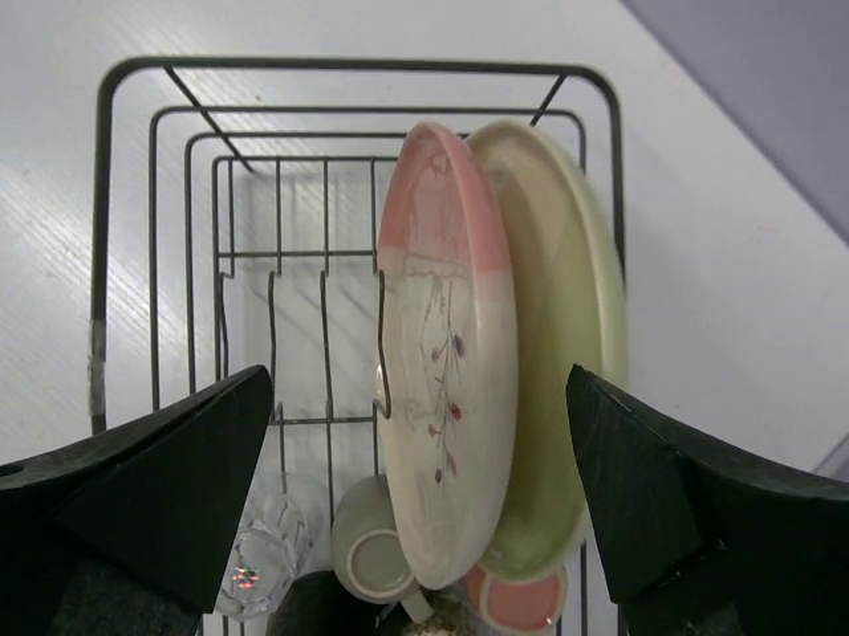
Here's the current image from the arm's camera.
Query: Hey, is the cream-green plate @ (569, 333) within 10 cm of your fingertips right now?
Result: Yes.
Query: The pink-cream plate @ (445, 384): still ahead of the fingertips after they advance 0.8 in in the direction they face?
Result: Yes.
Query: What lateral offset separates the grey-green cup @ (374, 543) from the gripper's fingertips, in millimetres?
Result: Left by 28 mm.
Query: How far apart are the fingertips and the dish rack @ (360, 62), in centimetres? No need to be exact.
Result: Around 17 cm.
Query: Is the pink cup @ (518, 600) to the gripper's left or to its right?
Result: Right.
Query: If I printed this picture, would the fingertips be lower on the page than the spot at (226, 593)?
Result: No.
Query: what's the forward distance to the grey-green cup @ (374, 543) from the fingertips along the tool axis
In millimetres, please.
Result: Around 6 mm.
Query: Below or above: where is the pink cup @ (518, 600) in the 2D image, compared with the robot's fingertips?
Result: Below.
